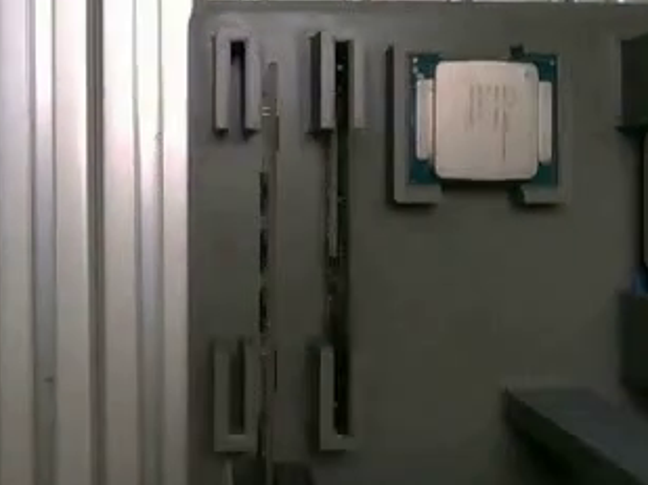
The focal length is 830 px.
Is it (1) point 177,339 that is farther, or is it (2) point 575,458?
(1) point 177,339

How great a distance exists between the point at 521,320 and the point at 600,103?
86 mm

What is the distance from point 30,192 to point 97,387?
0.078 meters

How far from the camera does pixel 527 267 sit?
0.323 meters

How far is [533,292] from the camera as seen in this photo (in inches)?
12.75

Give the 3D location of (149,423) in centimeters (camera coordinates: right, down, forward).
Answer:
(-6.6, 6.8, 31.0)

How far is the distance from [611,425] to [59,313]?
0.627ft

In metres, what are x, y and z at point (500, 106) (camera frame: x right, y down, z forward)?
(0.062, -0.049, 0.303)

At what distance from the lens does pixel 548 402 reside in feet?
1.013

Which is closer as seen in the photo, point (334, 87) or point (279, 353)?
point (334, 87)

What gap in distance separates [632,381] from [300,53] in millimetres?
173

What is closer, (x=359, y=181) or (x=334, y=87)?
(x=334, y=87)

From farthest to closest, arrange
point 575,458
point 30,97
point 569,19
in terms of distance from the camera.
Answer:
1. point 569,19
2. point 30,97
3. point 575,458

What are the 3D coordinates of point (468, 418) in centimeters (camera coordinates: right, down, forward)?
(5.2, 6.5, 32.3)

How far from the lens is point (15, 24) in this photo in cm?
29.3

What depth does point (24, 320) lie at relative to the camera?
0.984 ft

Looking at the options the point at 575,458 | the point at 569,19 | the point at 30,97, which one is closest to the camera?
the point at 575,458

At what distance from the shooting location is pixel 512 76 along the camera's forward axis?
0.303 meters

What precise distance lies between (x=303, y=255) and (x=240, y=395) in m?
0.056

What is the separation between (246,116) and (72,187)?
0.238ft

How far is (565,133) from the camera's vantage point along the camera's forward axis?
0.312 m

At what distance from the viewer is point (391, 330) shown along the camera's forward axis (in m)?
0.316

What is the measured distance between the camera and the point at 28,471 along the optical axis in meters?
0.303
